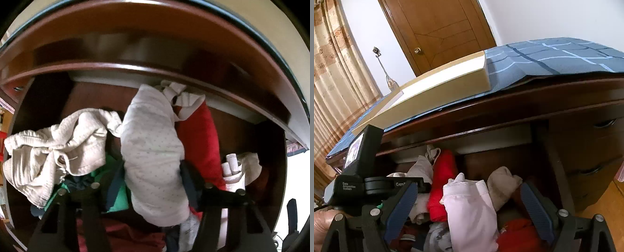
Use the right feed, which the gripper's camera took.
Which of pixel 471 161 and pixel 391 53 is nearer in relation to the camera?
pixel 471 161

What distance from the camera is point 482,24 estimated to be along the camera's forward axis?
1.25 m

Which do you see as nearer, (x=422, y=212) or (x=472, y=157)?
(x=422, y=212)

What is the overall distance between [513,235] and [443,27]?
158.3 cm

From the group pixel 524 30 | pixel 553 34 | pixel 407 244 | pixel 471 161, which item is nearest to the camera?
pixel 407 244

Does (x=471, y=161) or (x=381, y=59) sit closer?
(x=471, y=161)

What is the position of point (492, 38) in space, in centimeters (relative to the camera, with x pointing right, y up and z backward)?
(24.8, 96.6, -134.3)

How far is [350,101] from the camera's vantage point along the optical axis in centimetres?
116.4

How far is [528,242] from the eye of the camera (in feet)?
0.43

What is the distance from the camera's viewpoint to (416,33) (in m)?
1.15

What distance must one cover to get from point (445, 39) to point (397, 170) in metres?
1.35

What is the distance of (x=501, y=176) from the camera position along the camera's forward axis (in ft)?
0.74

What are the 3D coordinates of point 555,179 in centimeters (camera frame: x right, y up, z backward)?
(11.7, -6.8, -15.8)

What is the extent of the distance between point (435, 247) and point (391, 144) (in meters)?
0.21

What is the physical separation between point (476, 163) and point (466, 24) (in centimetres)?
145.1

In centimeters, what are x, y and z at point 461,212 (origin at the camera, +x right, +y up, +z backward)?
(-1.0, -11.9, -17.1)

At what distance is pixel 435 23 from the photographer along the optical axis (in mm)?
1148

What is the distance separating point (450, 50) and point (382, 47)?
2.355 feet

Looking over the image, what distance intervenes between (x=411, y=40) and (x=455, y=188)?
1.48m

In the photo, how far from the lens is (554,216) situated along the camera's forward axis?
0.06m

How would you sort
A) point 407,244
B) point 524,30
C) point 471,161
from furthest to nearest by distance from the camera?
point 524,30, point 471,161, point 407,244

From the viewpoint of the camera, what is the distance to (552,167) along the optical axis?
0.17 metres

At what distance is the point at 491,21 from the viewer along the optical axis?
1.24 meters
